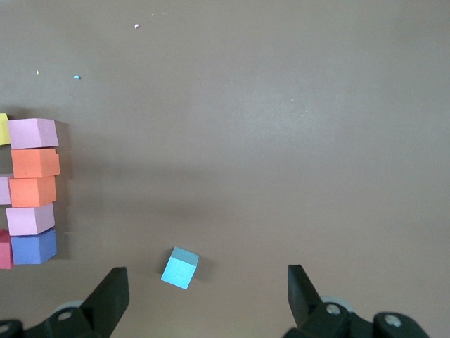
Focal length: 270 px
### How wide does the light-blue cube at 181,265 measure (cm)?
Close to 6.0 centimeters.

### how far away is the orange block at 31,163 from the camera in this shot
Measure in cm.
Roughly 55.8 centimeters from the viewpoint.

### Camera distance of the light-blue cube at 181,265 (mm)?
I'd estimate 591 millimeters.

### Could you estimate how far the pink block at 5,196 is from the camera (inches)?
Estimated at 22.4 inches.

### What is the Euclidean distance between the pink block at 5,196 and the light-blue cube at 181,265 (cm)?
40.1 centimeters or so.

